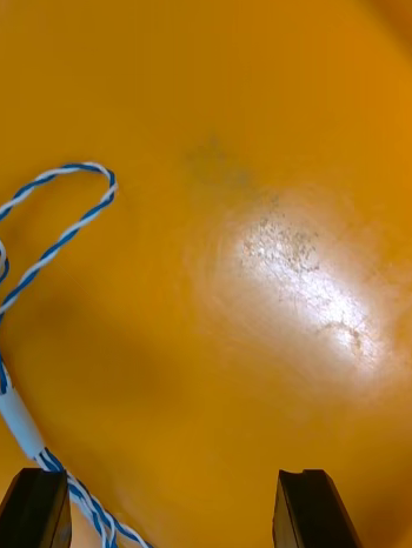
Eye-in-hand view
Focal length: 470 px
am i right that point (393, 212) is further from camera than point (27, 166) yep
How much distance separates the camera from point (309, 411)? 15.5cm or so.
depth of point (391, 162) Point (391, 162) sits about 14.4cm away.
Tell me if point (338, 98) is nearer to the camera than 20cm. yep
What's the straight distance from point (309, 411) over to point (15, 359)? It's about 9.3cm.
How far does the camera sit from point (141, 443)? Roughly 14.2cm.
